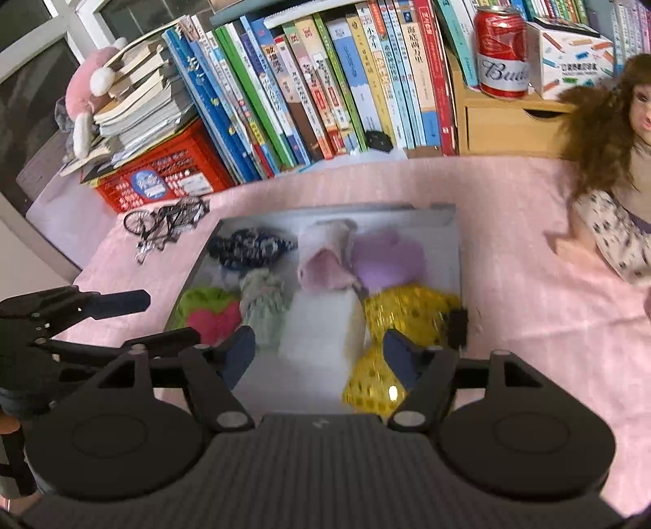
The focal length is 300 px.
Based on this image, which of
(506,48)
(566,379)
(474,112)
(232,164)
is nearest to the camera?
(566,379)

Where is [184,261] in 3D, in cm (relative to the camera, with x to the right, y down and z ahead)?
(-20.3, 0.1, 41.8)

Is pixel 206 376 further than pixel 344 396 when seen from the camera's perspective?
No

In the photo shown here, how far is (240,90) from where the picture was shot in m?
0.37

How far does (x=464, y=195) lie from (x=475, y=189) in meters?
0.02

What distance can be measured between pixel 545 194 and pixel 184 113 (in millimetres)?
488

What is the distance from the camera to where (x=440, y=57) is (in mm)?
278

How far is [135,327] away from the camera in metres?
0.37

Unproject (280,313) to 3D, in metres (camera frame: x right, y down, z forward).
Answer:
(-0.037, 0.047, 0.260)

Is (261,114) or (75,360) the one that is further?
(261,114)

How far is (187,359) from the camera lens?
3.20 inches

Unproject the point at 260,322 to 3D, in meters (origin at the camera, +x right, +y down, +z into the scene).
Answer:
(-0.053, 0.053, 0.255)

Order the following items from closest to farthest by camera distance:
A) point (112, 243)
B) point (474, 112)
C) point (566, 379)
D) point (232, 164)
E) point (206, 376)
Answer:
1. point (206, 376)
2. point (566, 379)
3. point (474, 112)
4. point (232, 164)
5. point (112, 243)

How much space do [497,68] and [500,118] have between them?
7.2 centimetres

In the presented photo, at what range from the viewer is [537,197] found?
11.18 inches

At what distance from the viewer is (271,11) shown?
11.11 inches

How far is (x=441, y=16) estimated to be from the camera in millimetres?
253

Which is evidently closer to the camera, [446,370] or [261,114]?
[446,370]

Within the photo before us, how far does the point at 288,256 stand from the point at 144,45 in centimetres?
38.6

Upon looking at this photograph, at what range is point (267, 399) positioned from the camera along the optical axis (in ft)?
0.83

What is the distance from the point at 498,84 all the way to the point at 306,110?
262mm

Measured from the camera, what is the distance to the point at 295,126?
419 mm

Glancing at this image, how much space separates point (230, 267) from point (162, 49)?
0.35 meters
